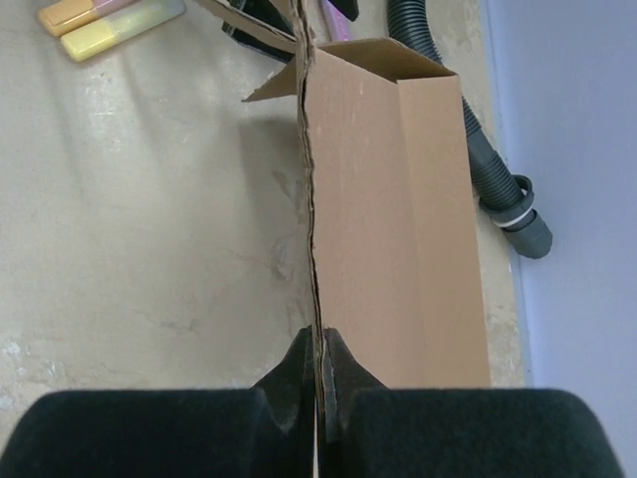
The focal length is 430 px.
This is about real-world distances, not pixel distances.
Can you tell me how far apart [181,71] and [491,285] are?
0.48 meters

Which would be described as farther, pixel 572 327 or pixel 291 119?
pixel 572 327

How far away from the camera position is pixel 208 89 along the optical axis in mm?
447

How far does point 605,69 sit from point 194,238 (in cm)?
51.0

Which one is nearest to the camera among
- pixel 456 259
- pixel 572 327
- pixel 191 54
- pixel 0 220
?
pixel 456 259

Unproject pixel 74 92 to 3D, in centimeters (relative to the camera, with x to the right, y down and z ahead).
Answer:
(-22.3, -13.4, 39.7)

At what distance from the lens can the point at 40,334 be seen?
0.38 metres

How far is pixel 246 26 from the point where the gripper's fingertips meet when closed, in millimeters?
298

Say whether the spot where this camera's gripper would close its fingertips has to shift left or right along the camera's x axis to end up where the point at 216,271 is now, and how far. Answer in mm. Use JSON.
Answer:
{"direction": "left", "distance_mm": 105}

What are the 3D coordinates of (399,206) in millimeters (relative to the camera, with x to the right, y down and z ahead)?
(50, -20, 267)

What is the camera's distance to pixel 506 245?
0.61m

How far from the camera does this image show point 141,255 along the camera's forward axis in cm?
41.8

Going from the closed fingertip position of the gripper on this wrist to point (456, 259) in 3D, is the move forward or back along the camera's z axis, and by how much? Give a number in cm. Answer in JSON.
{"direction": "forward", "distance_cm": 14.2}

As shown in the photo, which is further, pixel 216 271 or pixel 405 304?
pixel 216 271

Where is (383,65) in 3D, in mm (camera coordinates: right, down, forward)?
(45, -119, 297)

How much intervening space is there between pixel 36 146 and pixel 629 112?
618 mm

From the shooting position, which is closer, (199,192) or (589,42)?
(199,192)

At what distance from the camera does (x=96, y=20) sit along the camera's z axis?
0.39 metres

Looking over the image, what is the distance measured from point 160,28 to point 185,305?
275mm

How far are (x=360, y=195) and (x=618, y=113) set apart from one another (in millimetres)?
440

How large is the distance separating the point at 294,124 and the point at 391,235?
272mm

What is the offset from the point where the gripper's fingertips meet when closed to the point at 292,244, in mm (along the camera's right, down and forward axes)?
(-30, -22, 334)

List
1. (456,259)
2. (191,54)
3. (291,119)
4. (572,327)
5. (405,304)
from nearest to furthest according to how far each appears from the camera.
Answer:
1. (405,304)
2. (456,259)
3. (191,54)
4. (291,119)
5. (572,327)

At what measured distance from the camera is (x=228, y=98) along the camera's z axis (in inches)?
17.94

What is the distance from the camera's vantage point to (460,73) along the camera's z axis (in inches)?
23.05

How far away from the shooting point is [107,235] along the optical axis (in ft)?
1.33

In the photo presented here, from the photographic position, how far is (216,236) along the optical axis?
447 millimetres
